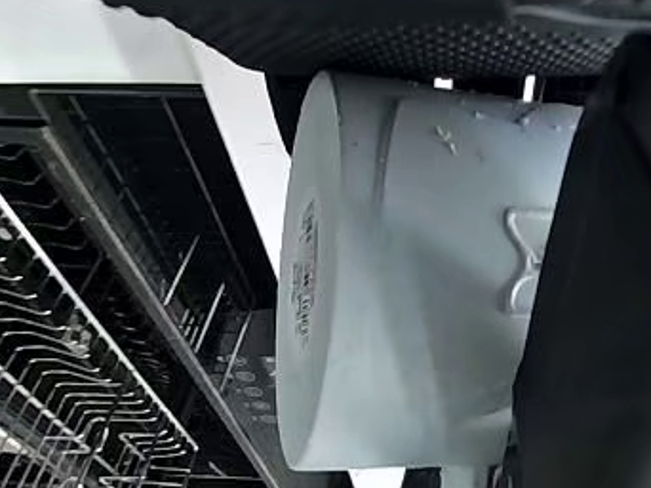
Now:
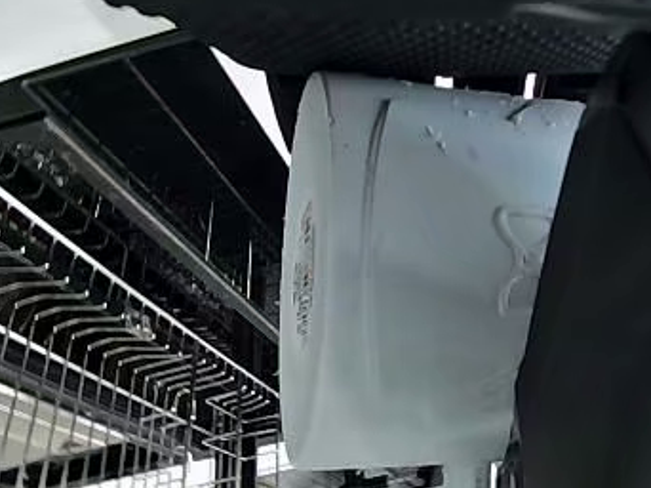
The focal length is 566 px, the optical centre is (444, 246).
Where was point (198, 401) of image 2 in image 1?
[111, 433]
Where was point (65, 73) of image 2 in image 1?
[75, 93]
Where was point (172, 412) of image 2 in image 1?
[80, 438]
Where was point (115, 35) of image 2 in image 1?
[131, 72]
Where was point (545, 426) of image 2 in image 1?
on the gripper
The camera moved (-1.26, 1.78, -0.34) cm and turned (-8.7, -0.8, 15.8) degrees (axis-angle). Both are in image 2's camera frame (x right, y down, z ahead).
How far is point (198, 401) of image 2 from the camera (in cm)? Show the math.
Same point in image 1: (111, 433)
Lens distortion: small
Without the rotation = (111, 433) rotated by (8.7, 0.8, -15.8) degrees = (185, 418)
Shift in y = 418 - 401 = 17 px
Pixels from centre = 418 - 246 = 172 px
Depth = (focal length × move down - pixels from centre × move ahead) / shift = (566 × 1.78 - 172 × (-0.34)) / 17 = (1007.48 - (-58.48)) / 17 = 1065.96 / 17 = 62.7 cm
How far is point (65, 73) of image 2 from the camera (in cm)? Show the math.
Same point in image 1: (75, 93)
Lens distortion: small
Without the rotation = (75, 93) rotated by (8.7, 0.8, -15.8) degrees = (31, 111)
Shift in y = 111 - 73 = 38 px
Pixels from centre = 111 - 246 = -135 px
Depth = (focal length × move down - pixels from centre × move ahead) / shift = (566 × 1.78 - (-135) × (-0.34)) / 38 = (1007.48 - 45.9) / 38 = 961.58 / 38 = 25.3 cm
